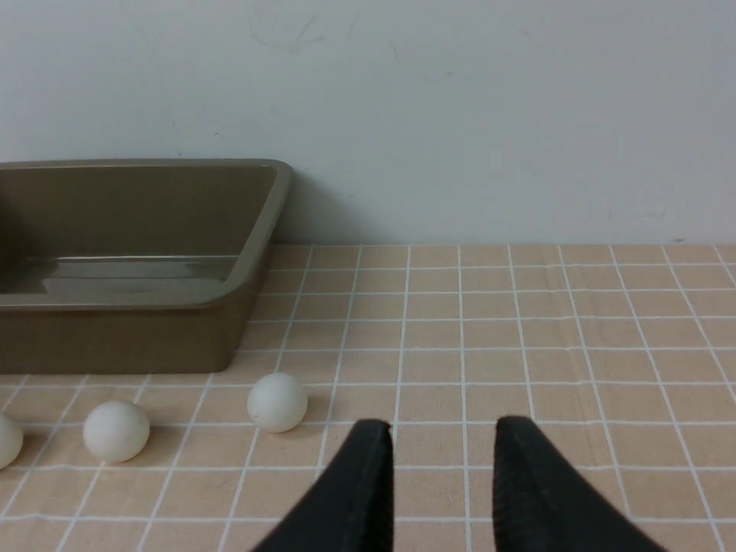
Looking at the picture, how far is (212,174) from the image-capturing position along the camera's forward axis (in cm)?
65.0

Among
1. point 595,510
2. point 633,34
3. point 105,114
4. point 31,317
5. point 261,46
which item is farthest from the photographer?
point 105,114

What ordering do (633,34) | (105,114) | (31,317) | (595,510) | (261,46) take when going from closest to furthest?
1. (595,510)
2. (31,317)
3. (633,34)
4. (261,46)
5. (105,114)

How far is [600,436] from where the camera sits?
1.517 ft

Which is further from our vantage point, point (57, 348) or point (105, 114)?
point (105, 114)

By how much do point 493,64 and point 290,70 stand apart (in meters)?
0.17

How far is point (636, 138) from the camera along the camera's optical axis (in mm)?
604

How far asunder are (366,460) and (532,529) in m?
0.03

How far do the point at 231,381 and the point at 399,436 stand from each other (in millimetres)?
144

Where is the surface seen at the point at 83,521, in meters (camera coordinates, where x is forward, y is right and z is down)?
(0.442, -0.174, 0.151)

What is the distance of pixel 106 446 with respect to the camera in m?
0.46

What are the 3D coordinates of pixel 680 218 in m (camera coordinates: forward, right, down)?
(0.643, 0.296, -0.054)

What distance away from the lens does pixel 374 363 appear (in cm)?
54.6

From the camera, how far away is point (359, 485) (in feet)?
0.30

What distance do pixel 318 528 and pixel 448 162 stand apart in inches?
22.95

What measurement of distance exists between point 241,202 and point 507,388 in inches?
12.18

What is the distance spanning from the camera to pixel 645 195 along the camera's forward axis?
63.4 cm

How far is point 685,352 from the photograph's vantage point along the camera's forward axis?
52.6 centimetres

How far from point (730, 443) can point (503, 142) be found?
315 millimetres

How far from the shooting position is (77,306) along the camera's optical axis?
0.48 metres

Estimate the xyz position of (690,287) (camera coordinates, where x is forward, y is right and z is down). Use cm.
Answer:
(59.7, 28.4, 1.0)

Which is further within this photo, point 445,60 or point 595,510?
point 445,60

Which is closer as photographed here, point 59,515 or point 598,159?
point 59,515
